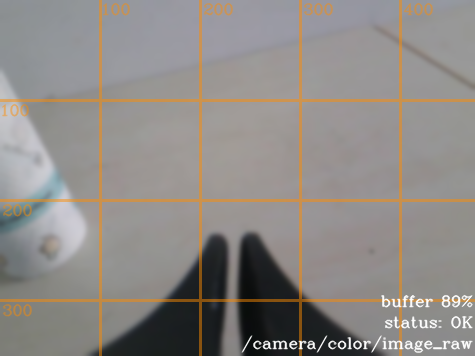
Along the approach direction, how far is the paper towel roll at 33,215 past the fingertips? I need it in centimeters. 17.9 cm
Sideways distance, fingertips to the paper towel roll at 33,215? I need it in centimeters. left: 17.0 cm
